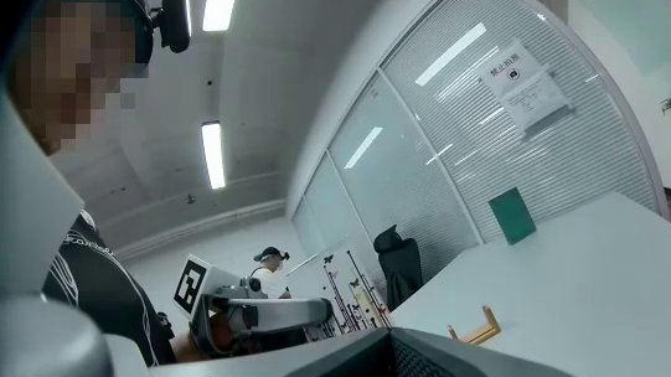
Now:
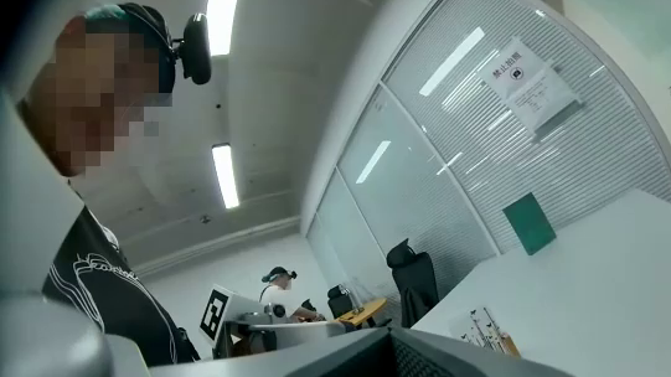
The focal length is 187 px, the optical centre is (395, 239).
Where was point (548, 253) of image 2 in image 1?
[529, 245]
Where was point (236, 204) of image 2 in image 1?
[222, 184]
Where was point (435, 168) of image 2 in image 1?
[426, 157]
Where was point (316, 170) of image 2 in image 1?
[306, 152]
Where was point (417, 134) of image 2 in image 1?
[411, 123]
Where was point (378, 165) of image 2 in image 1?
[370, 151]
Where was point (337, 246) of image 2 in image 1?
[324, 230]
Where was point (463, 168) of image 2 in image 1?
[453, 159]
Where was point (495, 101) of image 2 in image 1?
[490, 98]
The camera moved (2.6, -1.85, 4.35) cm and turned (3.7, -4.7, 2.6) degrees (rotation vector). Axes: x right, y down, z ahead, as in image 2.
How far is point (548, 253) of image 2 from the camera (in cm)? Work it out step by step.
Same point in image 1: (529, 245)
Lens distortion: too large to triangulate
Depth ≈ 67.1 cm
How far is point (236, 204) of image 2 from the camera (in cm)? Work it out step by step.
Same point in image 1: (222, 184)
Lens distortion: too large to triangulate
Depth ≈ 251.1 cm
